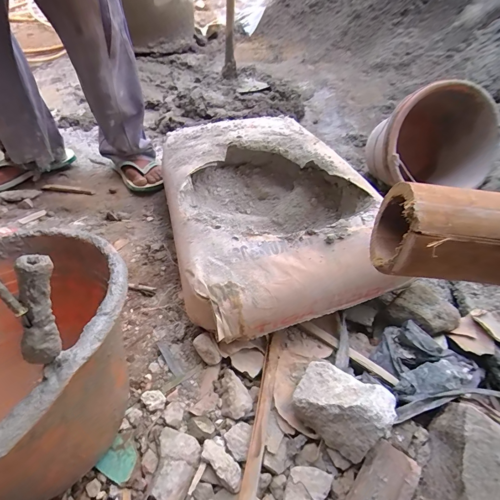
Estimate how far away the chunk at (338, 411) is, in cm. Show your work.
Edge pixels: (302, 375), (389, 432)
Physical size: about 13.5 cm
Size in pixels = sqrt((389 - 302)^2 + (432 - 375)^2) = 104 px
Focal length: about 320 px
Depth = focal length * physical size / size in pixels = 320 * 13.5 / 104 = 41.5 cm
